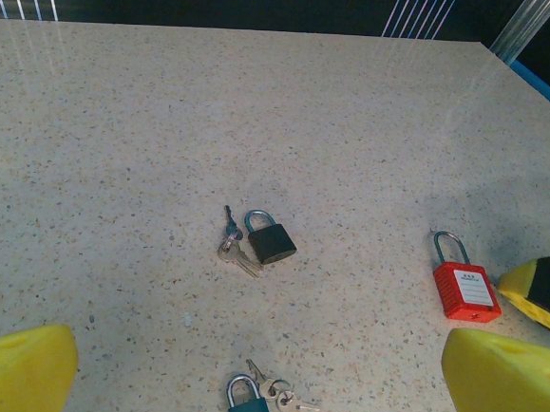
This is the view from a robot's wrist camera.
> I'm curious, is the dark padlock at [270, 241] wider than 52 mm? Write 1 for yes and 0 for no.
0
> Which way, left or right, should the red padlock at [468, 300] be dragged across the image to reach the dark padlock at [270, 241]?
Left.
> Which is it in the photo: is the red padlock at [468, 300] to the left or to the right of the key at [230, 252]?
Right.
